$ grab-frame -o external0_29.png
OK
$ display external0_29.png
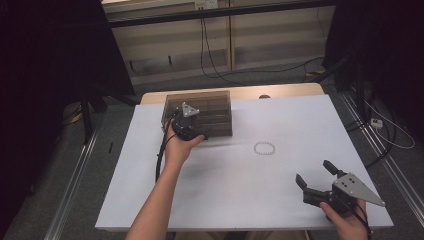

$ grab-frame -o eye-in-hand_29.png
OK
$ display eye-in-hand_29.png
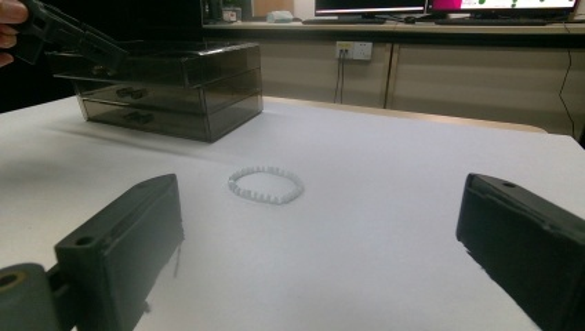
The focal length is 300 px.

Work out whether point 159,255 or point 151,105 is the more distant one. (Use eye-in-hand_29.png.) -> point 151,105
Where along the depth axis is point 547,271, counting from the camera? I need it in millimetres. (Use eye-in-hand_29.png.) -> 64
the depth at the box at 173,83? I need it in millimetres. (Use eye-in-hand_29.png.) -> 343
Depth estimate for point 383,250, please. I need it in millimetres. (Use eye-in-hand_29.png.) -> 200
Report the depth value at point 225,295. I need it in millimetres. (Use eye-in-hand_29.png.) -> 170
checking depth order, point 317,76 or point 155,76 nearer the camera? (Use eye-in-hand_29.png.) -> point 155,76
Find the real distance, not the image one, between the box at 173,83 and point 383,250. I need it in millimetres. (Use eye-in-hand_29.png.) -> 287
